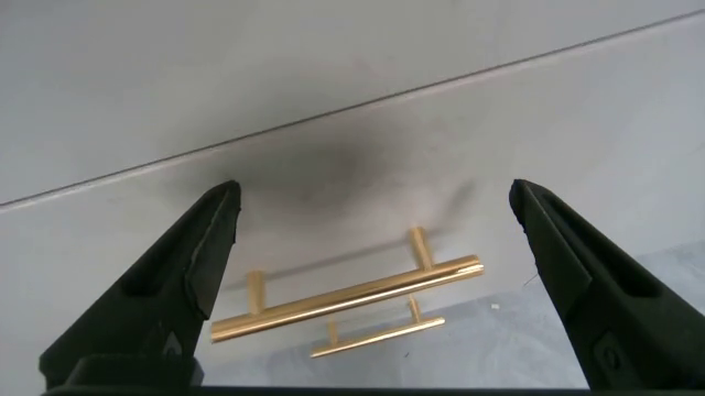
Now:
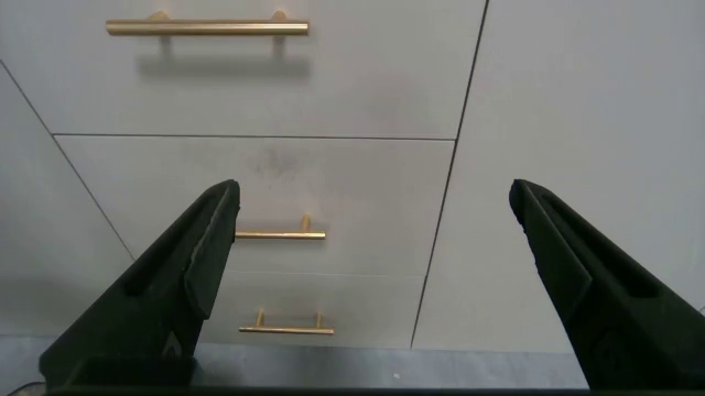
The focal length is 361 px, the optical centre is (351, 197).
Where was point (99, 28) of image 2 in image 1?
out of view
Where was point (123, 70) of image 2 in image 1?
out of view
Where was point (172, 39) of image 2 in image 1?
out of view
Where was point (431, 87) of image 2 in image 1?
out of view
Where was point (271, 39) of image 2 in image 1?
out of view
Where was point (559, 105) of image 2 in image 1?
out of view
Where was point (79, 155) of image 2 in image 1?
out of view
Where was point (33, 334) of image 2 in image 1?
out of view
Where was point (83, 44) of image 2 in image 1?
out of view
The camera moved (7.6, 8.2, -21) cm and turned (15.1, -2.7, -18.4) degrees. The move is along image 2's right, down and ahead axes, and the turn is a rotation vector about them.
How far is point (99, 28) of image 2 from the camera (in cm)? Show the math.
In image 1: out of view, so can't triangulate
Depth ≈ 28.9 cm
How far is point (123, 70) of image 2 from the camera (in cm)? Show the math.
In image 1: out of view, so can't triangulate
Depth ≈ 31.6 cm
